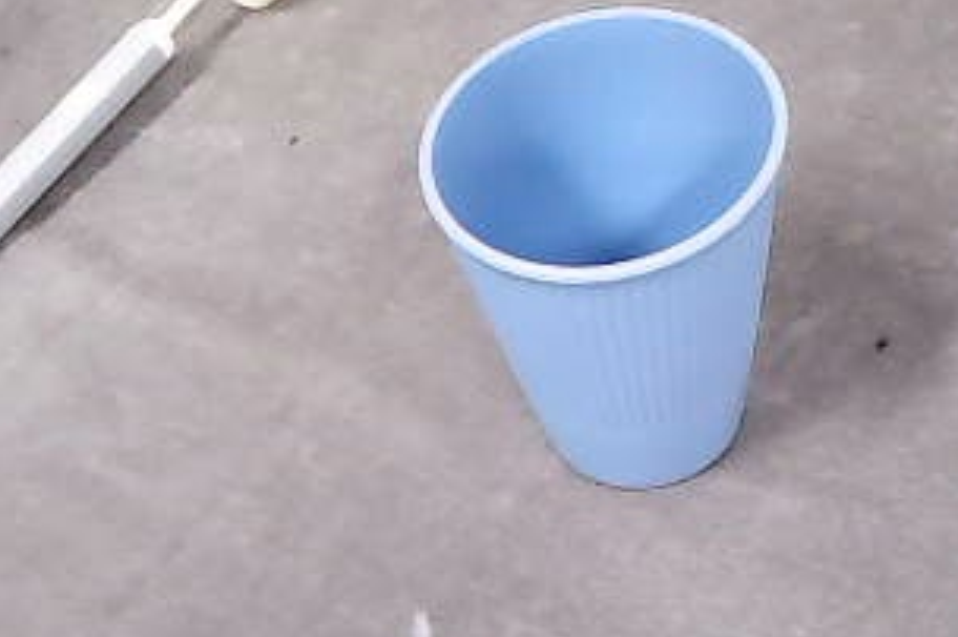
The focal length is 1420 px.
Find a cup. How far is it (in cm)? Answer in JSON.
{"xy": [600, 156], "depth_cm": 35.9}
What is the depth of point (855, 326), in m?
0.397
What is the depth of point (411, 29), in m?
0.511
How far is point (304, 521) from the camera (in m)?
0.403
